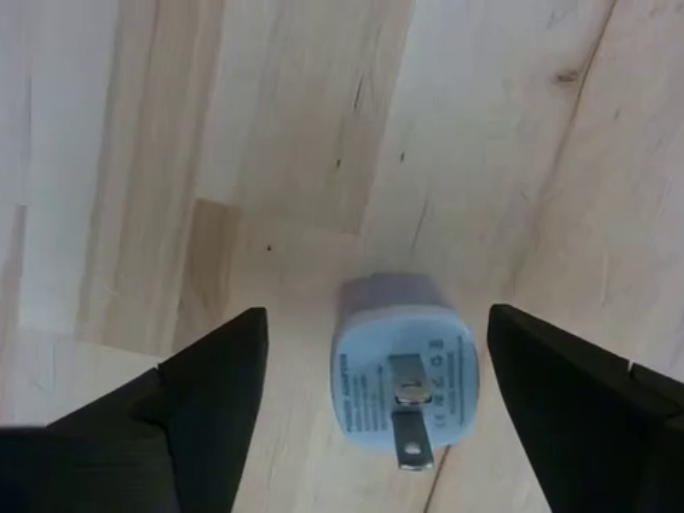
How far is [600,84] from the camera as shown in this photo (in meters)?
0.121

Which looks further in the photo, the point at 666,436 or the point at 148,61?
the point at 148,61

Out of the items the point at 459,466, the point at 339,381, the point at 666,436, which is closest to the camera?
the point at 666,436

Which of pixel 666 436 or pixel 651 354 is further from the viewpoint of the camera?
pixel 651 354

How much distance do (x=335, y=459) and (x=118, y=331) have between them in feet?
0.265

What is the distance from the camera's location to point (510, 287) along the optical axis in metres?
0.136

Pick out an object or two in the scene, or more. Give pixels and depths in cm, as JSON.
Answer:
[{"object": "small white plug adapter", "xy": [401, 374], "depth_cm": 9.6}]

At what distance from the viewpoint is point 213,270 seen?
13.9 centimetres

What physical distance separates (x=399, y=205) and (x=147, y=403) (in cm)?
8.7

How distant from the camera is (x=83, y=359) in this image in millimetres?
148

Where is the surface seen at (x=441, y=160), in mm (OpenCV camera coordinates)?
(27, -26, 127)

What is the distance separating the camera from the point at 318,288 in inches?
5.46

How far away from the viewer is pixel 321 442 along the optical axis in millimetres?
152

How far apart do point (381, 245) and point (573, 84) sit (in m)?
0.067

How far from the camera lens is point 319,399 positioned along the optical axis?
0.148 metres

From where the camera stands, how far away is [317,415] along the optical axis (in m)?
0.150

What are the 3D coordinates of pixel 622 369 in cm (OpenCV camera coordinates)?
(4.4, 1.8, 7.2)

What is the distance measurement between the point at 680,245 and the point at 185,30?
0.489ft
